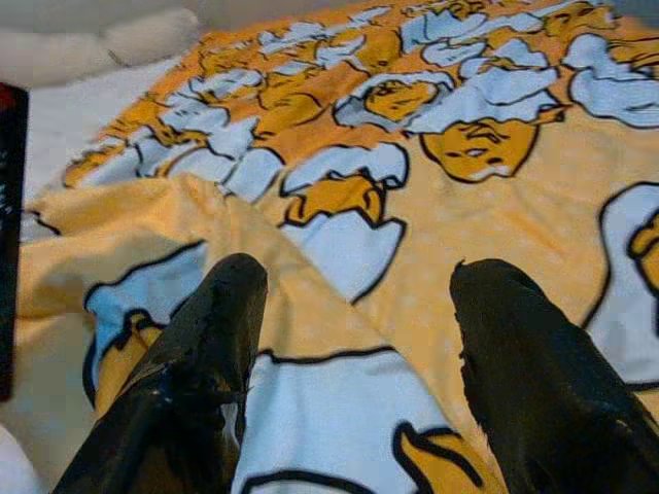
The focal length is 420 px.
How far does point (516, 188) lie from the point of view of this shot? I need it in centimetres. 37.0 centimetres
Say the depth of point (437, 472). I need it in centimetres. 20.7 centimetres
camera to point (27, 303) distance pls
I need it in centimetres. 29.4 centimetres
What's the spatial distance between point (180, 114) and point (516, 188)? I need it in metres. 0.594 metres
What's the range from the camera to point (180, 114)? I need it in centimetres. 73.5 centimetres
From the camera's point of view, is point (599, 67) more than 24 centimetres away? yes
